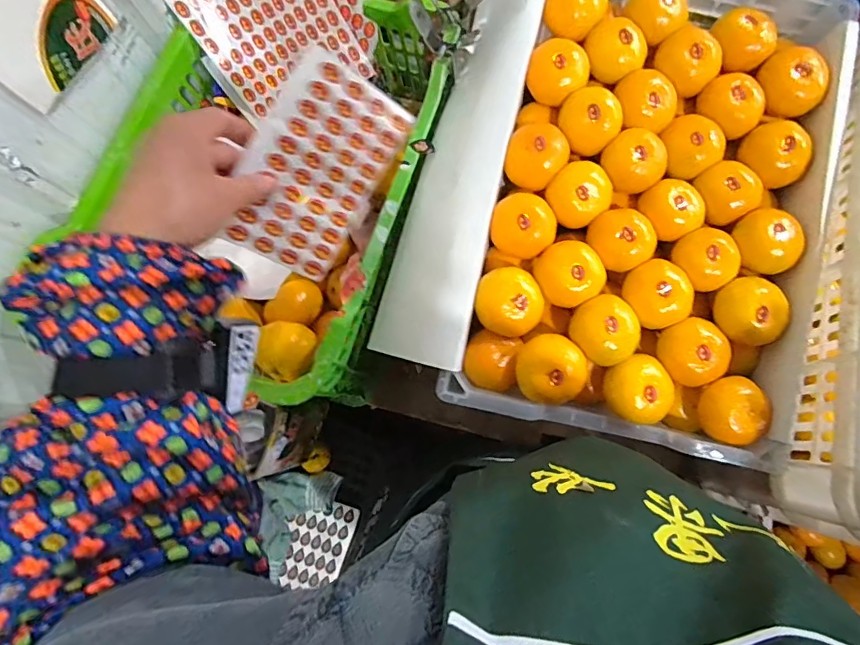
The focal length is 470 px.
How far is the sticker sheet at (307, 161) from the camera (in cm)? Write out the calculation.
Edge pixels: (368, 80), (260, 257)
Physical size: about 16.8 cm
Size in the image = sqrt((368 - 260)^2 + (257 - 80)^2) = 207 px
Distance from the camera = focal length * physical size / size in the image = 470 * 16.8 / 207 = 38.1 cm
